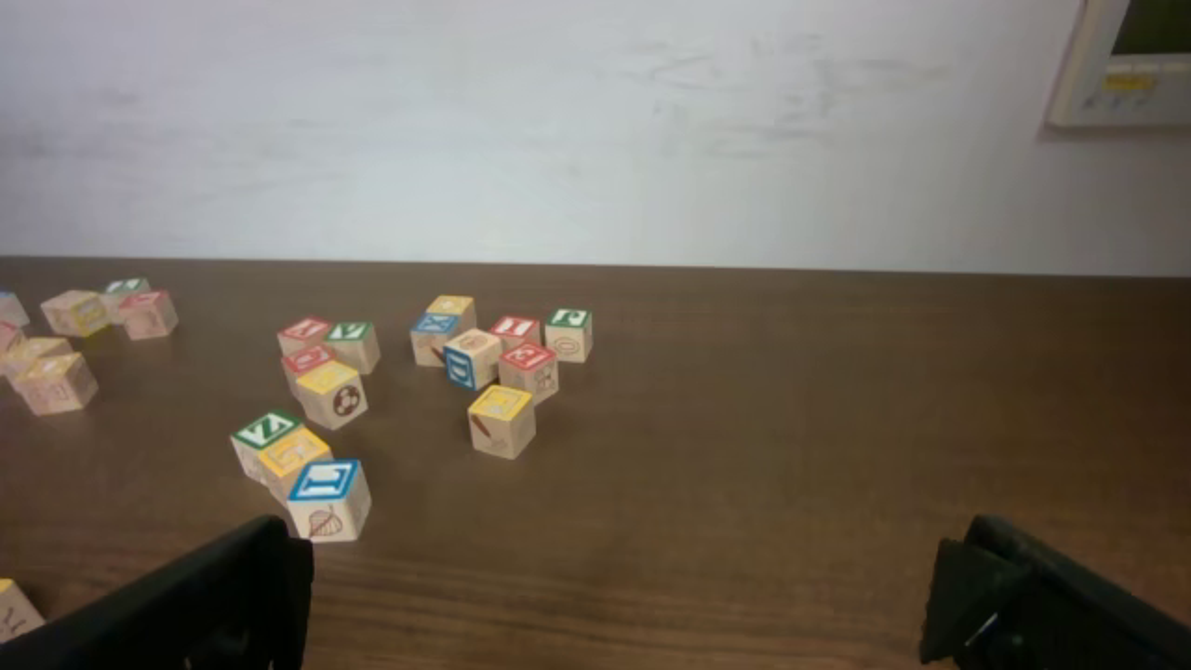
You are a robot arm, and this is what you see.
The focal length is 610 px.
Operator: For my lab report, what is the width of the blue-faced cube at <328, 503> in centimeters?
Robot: About 4.1cm.
